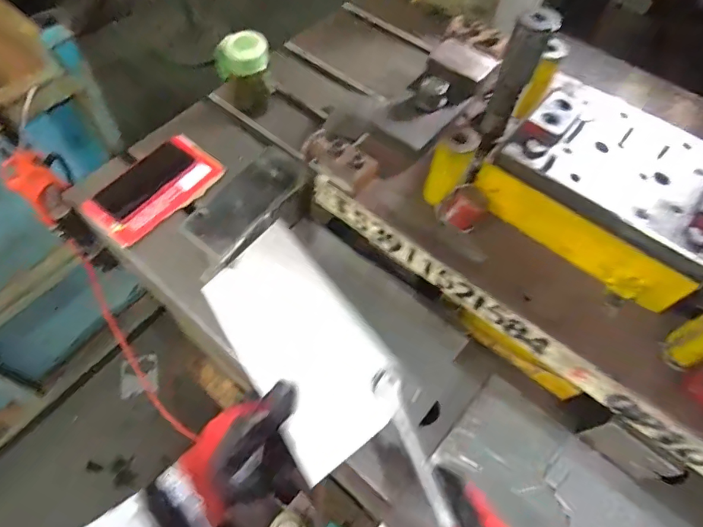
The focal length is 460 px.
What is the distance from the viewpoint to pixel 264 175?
1.878 ft

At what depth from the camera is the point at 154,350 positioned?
5.314 feet

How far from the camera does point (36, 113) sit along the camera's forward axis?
2.818 feet

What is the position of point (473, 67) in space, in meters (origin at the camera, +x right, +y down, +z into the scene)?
(0.164, -0.265, 0.630)

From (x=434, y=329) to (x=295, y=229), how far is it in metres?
0.250

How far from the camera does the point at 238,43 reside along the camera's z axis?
0.731 metres

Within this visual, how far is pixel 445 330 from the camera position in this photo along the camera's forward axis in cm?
67.9

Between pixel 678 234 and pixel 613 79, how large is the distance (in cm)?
96.0

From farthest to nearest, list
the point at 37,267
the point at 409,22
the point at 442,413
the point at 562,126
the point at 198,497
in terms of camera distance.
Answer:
the point at 37,267, the point at 409,22, the point at 442,413, the point at 562,126, the point at 198,497

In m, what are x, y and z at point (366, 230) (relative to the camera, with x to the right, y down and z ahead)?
(0.018, -0.042, 0.587)

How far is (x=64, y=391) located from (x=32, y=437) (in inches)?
6.63

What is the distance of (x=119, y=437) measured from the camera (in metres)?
1.569

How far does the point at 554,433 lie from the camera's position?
57.5 centimetres

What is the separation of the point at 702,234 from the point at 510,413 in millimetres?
279

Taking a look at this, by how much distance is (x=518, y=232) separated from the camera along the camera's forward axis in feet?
1.783

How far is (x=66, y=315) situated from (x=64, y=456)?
536 mm

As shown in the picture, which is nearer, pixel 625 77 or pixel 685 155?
pixel 685 155

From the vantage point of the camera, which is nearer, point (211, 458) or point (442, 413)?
point (211, 458)

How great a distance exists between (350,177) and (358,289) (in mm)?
192

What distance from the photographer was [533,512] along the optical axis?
0.533 m

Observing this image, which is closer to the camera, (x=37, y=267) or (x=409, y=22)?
(x=409, y=22)

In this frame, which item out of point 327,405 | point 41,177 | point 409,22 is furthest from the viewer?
point 409,22

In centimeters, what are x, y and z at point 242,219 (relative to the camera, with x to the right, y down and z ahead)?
(-13.0, -5.3, 53.9)
